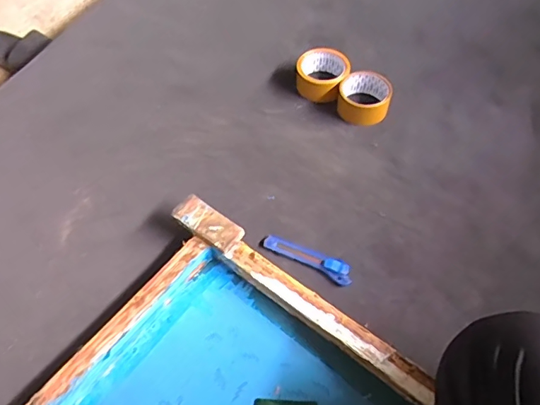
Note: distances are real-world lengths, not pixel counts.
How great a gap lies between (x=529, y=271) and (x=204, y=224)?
46.0 centimetres

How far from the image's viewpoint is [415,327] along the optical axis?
0.642m

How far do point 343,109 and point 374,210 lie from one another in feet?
0.643

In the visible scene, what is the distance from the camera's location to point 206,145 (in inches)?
30.22

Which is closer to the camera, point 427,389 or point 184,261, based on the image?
point 427,389

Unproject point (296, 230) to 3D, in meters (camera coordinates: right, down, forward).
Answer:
(0.038, 0.040, 0.705)

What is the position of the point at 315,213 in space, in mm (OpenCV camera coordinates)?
(68, 16, 725)

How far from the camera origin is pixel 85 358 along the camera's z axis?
0.591m

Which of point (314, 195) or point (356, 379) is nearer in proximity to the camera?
point (356, 379)

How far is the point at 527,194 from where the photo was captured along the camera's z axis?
33.86 inches

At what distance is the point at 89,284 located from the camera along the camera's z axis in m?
0.664

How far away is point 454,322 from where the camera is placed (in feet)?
2.107

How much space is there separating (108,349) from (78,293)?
0.100 metres

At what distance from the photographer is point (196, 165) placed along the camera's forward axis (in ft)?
2.468

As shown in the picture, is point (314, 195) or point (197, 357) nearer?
point (197, 357)

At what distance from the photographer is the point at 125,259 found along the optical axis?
691mm

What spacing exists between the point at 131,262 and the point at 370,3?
710 mm

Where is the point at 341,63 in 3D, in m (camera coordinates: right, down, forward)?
(0.126, -0.246, 0.853)

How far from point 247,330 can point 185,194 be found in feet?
0.741

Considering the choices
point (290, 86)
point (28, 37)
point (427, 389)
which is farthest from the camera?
point (28, 37)

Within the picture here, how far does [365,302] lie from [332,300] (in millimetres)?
44

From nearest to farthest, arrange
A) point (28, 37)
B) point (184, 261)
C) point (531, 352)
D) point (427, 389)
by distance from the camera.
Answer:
point (531, 352) → point (427, 389) → point (184, 261) → point (28, 37)

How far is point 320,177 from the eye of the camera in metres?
0.754
